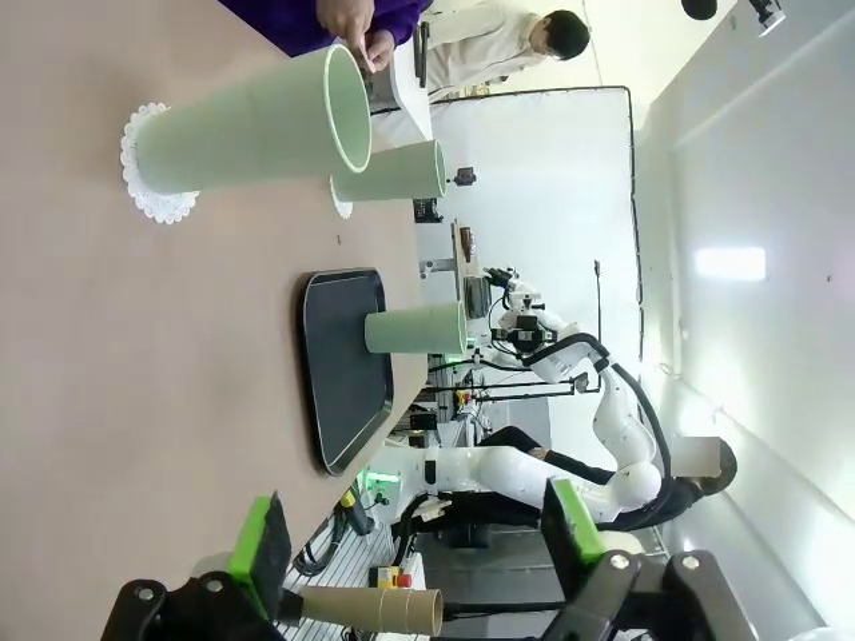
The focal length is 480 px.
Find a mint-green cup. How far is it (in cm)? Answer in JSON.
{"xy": [295, 120], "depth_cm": 25.5}
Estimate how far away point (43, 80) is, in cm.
19.7
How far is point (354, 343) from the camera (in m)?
0.735
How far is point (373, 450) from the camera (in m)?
0.783
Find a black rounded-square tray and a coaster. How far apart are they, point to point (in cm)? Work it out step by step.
Black rounded-square tray: pixel (349, 386), depth ≈ 69.6 cm
Coaster: pixel (167, 210), depth ≈ 32.9 cm
Offset across the image ≈ 19.7 cm
Depth offset = 69.6 - 32.9 = 36.7 cm
Total distance = √(offset across the image² + depth offset²) = √(19.7² + 36.7²) = 41.7 cm
